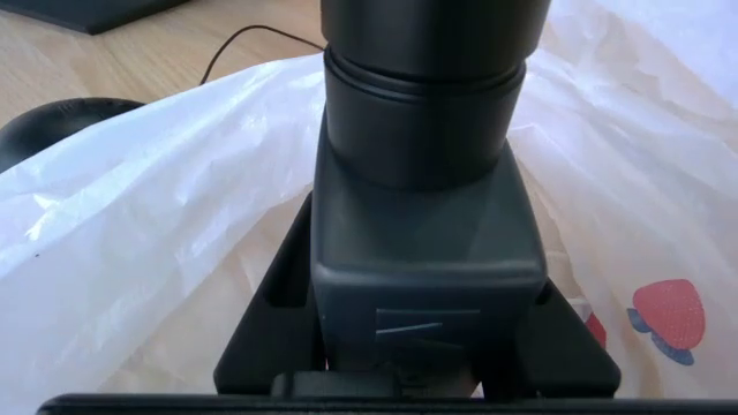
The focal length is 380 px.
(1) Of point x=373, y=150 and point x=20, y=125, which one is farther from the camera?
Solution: point x=20, y=125
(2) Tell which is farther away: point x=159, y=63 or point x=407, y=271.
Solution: point x=159, y=63
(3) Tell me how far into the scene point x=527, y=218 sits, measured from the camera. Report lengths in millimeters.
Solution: 66 mm
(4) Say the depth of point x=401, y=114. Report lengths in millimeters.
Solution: 57 mm
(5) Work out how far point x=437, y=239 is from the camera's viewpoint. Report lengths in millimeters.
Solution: 63 mm
